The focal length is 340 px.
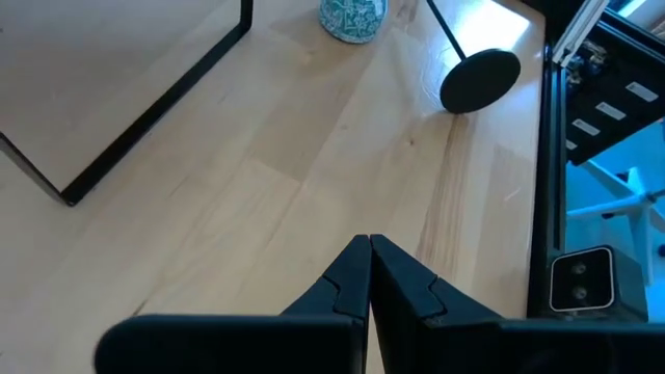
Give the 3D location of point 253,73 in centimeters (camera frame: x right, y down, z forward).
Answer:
(-6.7, -9.5, 27.3)

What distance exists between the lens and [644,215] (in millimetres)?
1409

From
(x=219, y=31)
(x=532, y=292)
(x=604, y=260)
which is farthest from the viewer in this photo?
(x=219, y=31)

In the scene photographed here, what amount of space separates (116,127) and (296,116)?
0.403ft

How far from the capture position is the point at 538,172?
12.67 inches

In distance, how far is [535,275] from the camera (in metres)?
0.258

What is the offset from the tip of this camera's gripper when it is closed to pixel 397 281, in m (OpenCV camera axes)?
(0.003, 0.000, -0.037)

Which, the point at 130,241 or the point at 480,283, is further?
the point at 480,283

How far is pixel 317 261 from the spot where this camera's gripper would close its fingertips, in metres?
0.111

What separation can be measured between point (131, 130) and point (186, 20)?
0.120 m

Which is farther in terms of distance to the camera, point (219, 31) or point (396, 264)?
point (219, 31)

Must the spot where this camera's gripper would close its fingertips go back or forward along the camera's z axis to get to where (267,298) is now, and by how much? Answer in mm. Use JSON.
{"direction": "forward", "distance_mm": 86}

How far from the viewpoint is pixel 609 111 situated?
0.537 metres

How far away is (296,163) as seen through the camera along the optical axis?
0.245 meters

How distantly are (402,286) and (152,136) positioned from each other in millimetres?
211

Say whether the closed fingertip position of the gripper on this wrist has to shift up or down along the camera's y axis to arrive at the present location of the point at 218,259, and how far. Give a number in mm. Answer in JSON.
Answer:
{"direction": "down", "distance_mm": 22}

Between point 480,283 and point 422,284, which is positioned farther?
point 480,283

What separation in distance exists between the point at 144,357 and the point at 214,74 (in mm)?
261

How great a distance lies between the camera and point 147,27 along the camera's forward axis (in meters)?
0.265

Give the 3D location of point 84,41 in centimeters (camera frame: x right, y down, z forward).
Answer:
(-18.3, -10.9, 24.2)

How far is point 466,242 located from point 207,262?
0.185 m

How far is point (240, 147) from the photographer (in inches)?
9.36

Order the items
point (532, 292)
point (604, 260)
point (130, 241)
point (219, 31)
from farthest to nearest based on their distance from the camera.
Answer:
point (219, 31), point (532, 292), point (604, 260), point (130, 241)

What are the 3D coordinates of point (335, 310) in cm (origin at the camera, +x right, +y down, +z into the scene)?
(0.0, 2.1, 6.0)

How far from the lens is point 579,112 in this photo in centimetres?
56.0

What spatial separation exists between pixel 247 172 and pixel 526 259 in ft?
0.739

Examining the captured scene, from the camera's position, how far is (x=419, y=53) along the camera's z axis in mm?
351
